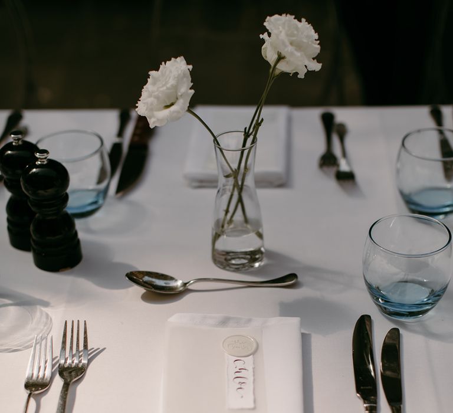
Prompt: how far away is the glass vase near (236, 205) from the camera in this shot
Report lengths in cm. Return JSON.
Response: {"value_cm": 99.5}

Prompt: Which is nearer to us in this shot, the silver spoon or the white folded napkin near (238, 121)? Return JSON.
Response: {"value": "silver spoon"}

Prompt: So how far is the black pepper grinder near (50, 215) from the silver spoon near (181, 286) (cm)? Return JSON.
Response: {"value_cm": 15.8}

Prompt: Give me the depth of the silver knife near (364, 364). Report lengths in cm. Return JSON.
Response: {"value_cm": 88.2}

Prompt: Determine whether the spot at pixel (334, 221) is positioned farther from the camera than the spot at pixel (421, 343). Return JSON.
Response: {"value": true}

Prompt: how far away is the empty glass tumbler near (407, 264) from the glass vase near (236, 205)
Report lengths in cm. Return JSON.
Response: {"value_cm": 19.6}

